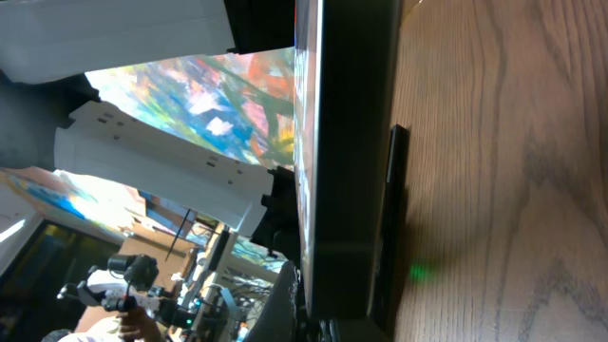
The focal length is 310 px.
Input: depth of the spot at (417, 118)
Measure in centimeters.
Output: Roughly 44.8 centimeters from the viewpoint.
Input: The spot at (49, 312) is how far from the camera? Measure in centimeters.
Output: Somewhere near 377.6 centimeters.
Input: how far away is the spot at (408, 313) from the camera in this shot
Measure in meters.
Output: I'd estimate 0.308 meters.
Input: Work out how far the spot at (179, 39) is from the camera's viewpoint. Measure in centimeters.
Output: About 21.1 centimeters.
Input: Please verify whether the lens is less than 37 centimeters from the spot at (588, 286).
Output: Yes.
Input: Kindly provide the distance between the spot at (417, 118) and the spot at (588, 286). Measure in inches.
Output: The distance is about 11.8 inches.
